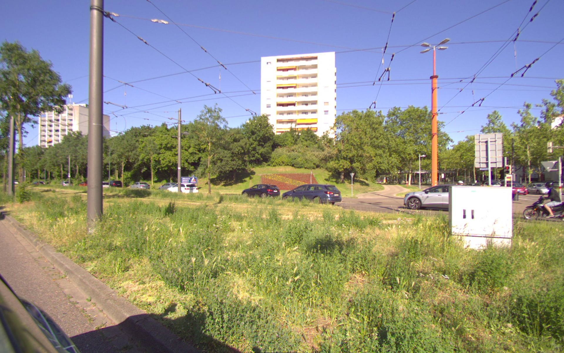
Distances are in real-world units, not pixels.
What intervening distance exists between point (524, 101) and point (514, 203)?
170 ft

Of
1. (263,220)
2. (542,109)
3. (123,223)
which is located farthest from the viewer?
(542,109)

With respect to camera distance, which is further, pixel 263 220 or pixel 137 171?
pixel 137 171

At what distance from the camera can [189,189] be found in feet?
102

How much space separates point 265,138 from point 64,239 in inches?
1856

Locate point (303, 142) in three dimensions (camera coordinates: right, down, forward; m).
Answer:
(5.60, -6.97, 63.77)

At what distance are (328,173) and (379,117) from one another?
32717mm

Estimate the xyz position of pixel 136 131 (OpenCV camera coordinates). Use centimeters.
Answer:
(-2973, -899, 6180)

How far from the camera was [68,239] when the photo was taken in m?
6.23

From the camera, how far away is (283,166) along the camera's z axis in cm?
5434

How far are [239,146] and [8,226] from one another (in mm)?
34461

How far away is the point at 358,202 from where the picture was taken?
24.5m

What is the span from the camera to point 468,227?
6.50 metres

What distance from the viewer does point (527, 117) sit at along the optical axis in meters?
44.7

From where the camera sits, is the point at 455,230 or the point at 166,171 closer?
the point at 455,230

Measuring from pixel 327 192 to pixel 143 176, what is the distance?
60.6 m

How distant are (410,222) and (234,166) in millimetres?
35373

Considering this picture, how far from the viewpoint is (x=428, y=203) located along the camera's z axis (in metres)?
17.9

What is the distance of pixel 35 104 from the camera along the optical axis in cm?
1499

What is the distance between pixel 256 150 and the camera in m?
51.8

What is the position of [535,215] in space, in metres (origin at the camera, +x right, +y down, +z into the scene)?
(7.80, 1.18, 8.85)

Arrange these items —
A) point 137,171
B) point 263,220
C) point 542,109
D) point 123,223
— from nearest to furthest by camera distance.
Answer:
point 123,223, point 263,220, point 542,109, point 137,171

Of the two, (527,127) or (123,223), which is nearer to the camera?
(123,223)
